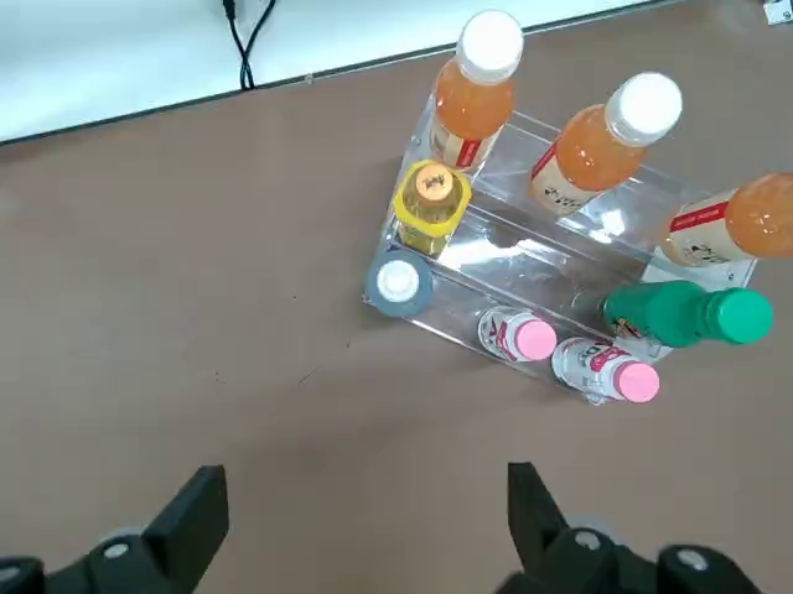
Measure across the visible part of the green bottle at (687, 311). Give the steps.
Real size ≈ 5.9 cm
Edges: (686, 281), (690, 344)
Size in the image = √((690 − 686)² + (344 − 281)²) = 63 px
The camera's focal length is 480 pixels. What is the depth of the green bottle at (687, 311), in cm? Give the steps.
Depth = focal length × real size / size in the image = 480 × 5.9 / 63 = 45.0 cm
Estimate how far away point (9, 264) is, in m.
0.696
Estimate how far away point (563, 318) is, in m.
0.587
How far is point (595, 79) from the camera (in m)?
0.667
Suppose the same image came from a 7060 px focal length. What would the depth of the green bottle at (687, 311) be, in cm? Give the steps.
Depth = focal length × real size / size in the image = 7060 × 5.9 / 63 = 661.2 cm
